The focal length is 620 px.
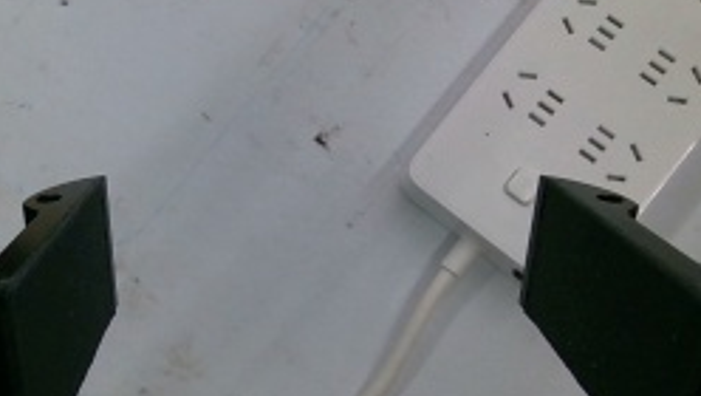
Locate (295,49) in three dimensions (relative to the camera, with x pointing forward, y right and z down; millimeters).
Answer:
(303, -28, -73)

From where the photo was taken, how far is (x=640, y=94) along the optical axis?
27.4 cm

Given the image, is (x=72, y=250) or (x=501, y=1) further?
(x=501, y=1)

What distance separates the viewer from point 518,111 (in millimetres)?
271

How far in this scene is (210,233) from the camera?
288 millimetres

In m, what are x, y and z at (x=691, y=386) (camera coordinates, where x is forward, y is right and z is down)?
(0.082, 0.042, 0.024)

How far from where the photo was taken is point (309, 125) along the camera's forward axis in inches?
11.71

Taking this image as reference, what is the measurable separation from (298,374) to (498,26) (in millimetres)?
190

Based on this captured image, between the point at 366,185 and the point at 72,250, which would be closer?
the point at 72,250

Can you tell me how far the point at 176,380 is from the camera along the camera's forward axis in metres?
0.277

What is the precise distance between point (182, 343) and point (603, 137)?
0.672 feet

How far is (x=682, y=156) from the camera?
271 millimetres

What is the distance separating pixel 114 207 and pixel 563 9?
0.223 metres

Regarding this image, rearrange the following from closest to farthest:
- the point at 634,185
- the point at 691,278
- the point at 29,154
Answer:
the point at 691,278 < the point at 634,185 < the point at 29,154

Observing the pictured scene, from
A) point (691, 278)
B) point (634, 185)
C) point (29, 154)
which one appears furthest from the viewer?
point (29, 154)

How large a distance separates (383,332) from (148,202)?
127 millimetres

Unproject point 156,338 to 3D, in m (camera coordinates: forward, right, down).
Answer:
(0.279, -0.092, 0.066)

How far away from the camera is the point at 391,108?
0.300 metres

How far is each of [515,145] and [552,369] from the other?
0.100 metres

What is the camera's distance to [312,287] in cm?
28.5

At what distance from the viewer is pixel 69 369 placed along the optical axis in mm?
87

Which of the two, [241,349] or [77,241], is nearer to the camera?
[77,241]

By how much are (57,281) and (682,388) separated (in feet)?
0.280
